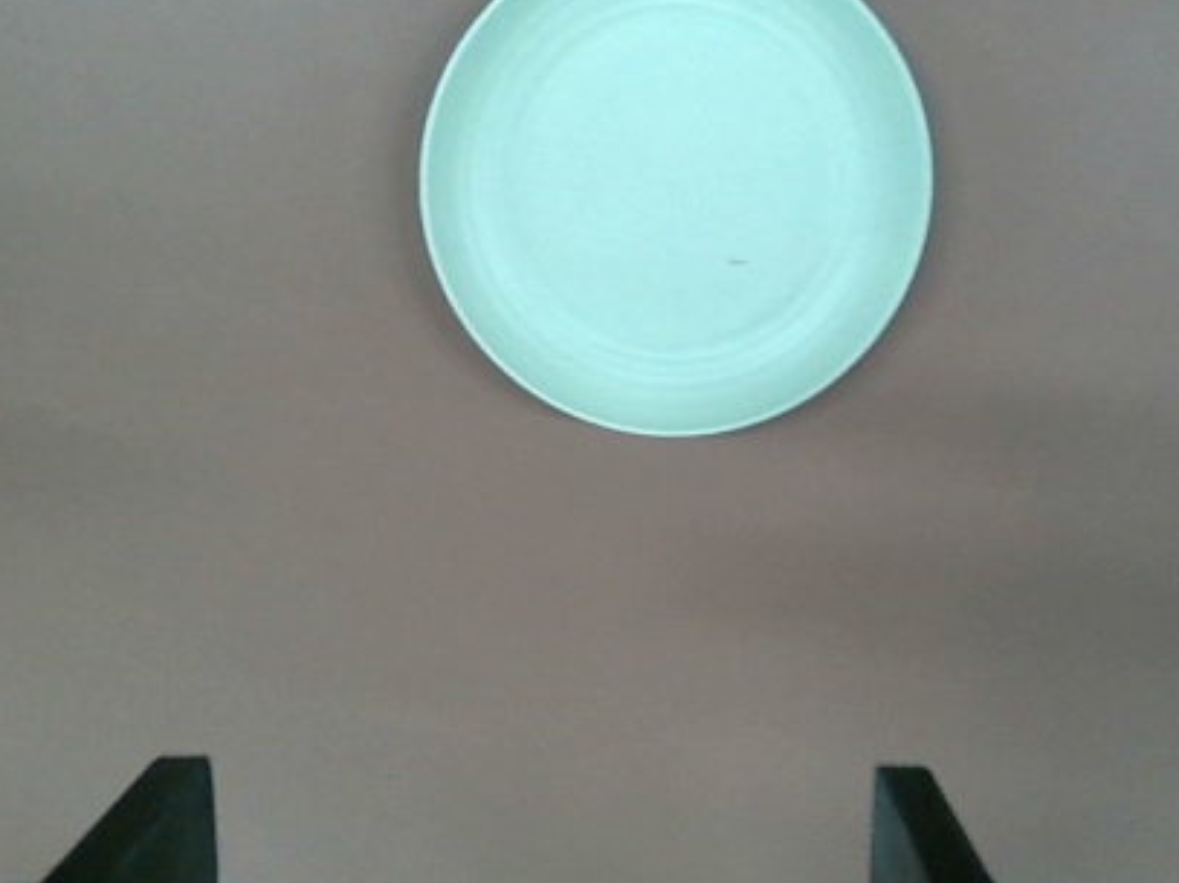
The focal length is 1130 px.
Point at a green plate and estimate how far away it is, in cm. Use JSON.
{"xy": [673, 157], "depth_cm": 51.2}
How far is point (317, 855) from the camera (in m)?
0.616
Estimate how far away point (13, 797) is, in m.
0.615
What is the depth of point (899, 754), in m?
0.585
